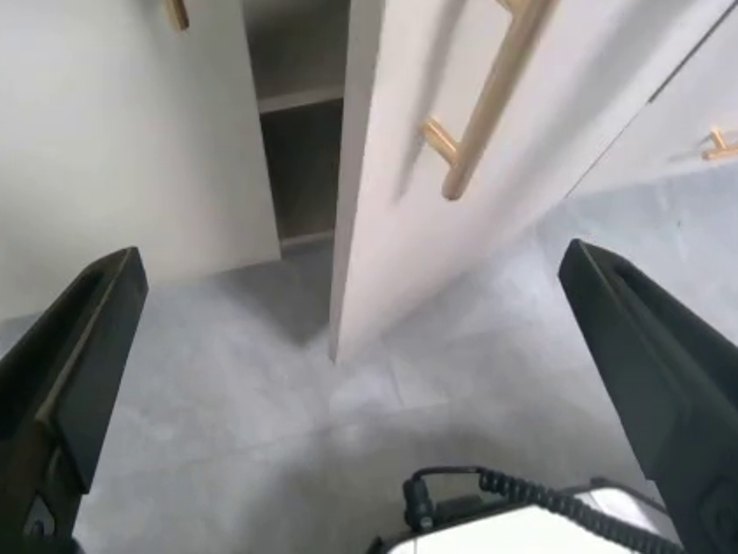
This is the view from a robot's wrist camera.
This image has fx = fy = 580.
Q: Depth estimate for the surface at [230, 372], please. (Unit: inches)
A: Approx. 30.7 in
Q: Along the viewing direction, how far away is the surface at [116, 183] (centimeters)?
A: Approx. 45.4 cm
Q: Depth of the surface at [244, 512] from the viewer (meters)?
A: Approx. 0.731 m
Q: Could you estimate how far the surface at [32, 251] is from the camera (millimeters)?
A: Approx. 514 mm
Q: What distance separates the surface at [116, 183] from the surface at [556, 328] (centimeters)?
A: Approx. 65.5 cm
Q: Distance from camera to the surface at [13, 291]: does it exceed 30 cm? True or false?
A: True
